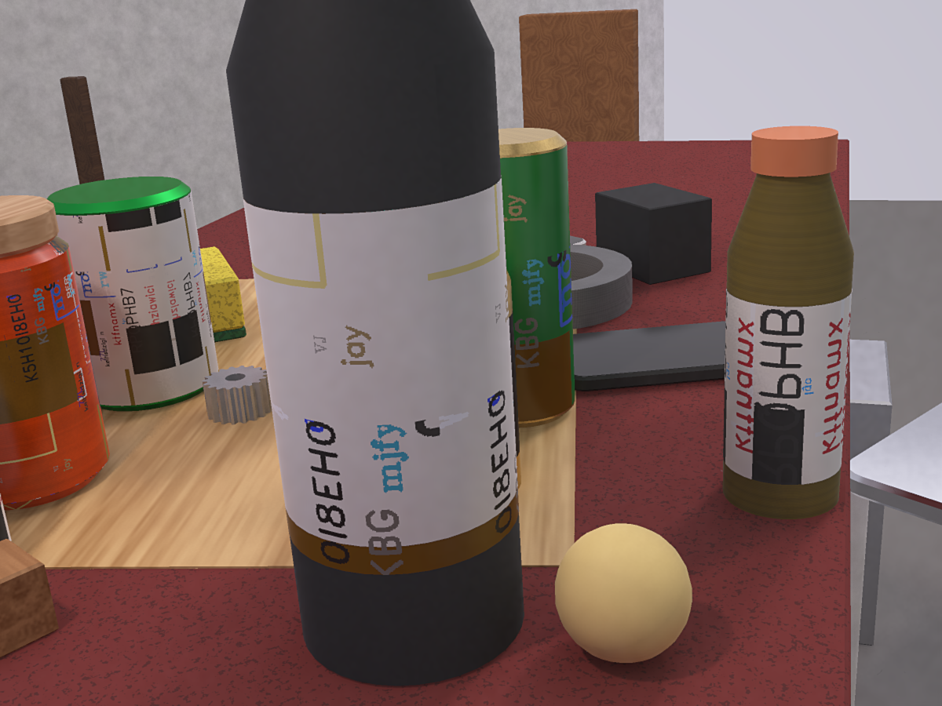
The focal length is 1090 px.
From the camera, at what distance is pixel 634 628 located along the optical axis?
32.1 cm

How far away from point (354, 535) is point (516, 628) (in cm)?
7.2

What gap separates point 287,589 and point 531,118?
340.1cm

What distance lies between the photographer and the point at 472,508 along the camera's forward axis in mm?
325

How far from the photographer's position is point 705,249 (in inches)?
28.68

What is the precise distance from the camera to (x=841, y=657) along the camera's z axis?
0.34 meters

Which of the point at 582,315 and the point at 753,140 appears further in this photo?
the point at 582,315

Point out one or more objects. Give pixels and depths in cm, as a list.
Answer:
- can (139,289): 54.0 cm
- ball (623,593): 32.1 cm

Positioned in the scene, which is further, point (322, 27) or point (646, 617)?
point (646, 617)

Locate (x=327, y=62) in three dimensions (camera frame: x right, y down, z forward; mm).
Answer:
(-36, -73, 274)

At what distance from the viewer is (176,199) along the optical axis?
545 millimetres

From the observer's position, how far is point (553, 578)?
39.1cm

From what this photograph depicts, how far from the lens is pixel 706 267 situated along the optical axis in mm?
734

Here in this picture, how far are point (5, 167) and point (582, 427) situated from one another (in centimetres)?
363.8

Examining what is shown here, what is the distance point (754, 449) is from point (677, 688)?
117mm

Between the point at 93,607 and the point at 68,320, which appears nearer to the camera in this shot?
the point at 93,607

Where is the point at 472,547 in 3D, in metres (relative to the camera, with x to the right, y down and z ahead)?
(0.000, 0.059, 0.329)

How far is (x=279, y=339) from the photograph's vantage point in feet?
1.02
